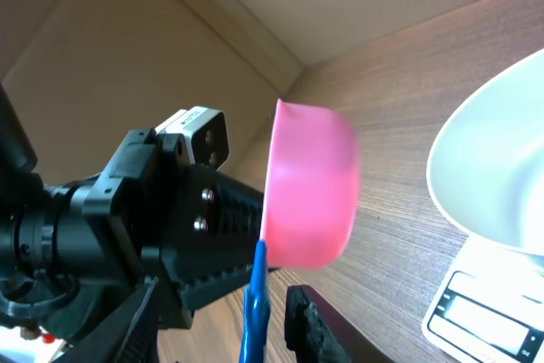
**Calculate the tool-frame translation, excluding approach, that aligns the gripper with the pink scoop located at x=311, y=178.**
3.0 cm right; 2.1 cm up

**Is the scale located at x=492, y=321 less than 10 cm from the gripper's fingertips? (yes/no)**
no

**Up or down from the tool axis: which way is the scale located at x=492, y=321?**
down

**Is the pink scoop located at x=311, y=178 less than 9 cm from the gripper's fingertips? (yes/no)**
yes

